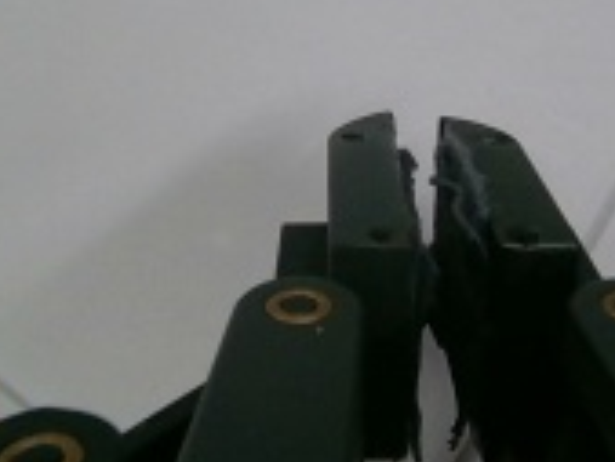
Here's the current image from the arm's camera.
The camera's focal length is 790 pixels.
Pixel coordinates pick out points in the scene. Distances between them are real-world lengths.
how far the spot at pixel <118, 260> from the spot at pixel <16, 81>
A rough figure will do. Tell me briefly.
Roughly 3 cm.
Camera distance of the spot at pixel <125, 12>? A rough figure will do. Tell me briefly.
About 12 cm from the camera.
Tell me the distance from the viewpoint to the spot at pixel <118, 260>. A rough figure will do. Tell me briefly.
It's roughly 10 cm from the lens.
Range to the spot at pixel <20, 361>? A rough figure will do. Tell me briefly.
Roughly 10 cm.
